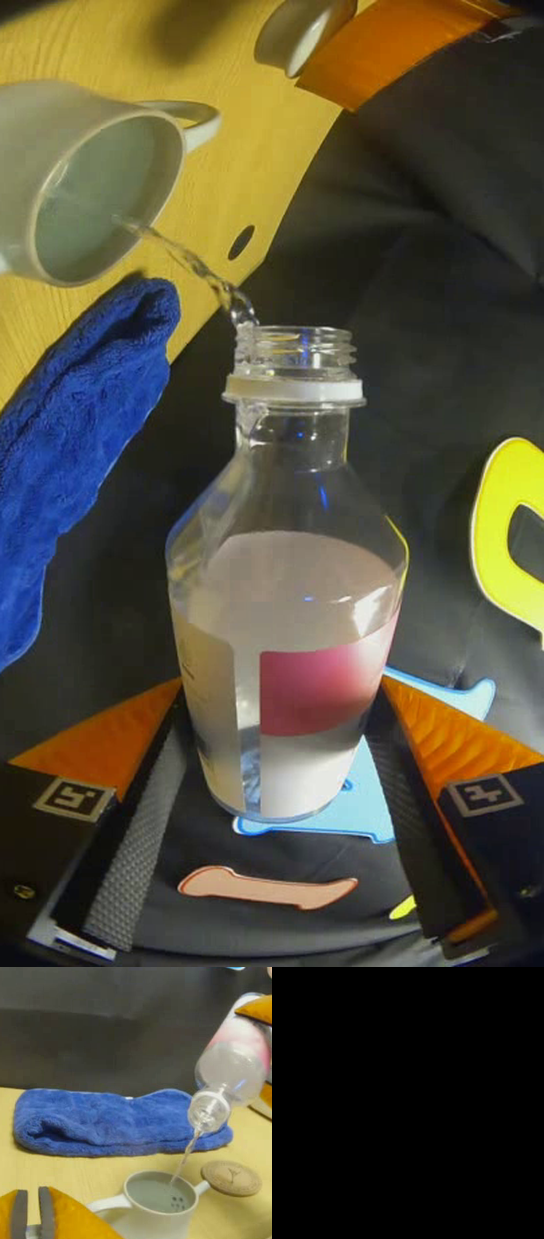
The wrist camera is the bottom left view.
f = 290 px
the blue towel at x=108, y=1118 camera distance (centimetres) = 42.6
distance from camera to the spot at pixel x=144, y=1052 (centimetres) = 63.1
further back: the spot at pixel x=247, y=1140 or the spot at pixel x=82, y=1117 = spot at pixel x=247, y=1140
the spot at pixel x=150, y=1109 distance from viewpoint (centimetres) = 50.4
